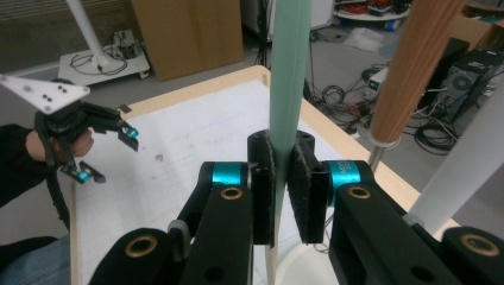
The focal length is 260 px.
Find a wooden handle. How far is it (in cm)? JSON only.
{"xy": [434, 13], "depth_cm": 9.8}
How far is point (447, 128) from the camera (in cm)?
147.1
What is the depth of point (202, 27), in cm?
192.0
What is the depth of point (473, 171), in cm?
12.4
